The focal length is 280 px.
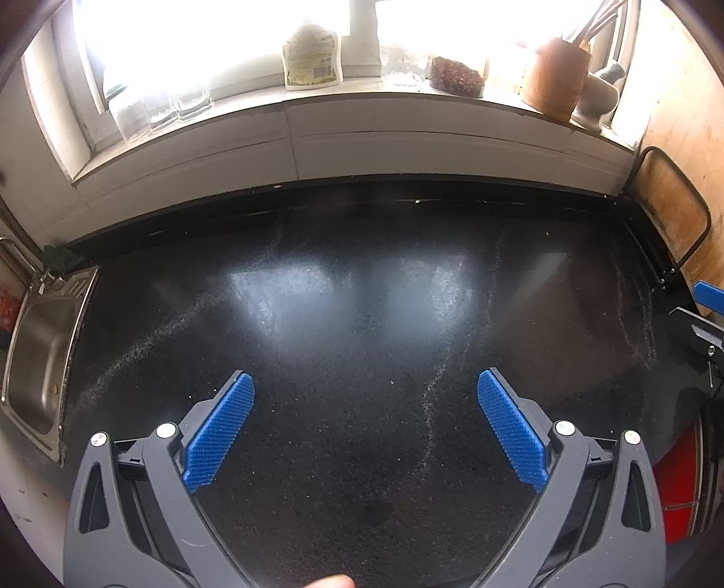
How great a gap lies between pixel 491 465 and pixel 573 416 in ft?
0.41

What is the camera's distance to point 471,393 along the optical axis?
0.862 feet

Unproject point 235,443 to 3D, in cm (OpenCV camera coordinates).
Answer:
(-12.9, 15.1, 23.5)

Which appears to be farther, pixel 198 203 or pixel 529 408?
pixel 198 203

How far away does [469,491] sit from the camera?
0.681ft

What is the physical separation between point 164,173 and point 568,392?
0.64m

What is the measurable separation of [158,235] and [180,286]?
0.16 m

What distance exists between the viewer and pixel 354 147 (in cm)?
35.2

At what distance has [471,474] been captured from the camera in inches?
8.55

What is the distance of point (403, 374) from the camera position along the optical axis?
277 mm

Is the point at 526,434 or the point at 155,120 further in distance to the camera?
the point at 155,120

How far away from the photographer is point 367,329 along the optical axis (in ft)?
1.00

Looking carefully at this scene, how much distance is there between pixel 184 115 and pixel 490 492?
601 mm

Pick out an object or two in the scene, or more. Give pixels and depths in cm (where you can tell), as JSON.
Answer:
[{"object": "dark speckled countertop", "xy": [362, 294], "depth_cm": 32.9}, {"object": "steel sink", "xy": [40, 357]}]

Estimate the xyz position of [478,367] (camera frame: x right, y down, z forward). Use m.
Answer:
(0.127, 0.078, 0.278)

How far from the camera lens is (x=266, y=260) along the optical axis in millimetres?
359

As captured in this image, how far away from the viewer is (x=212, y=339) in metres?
0.30

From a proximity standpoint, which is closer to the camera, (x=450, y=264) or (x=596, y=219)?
(x=450, y=264)
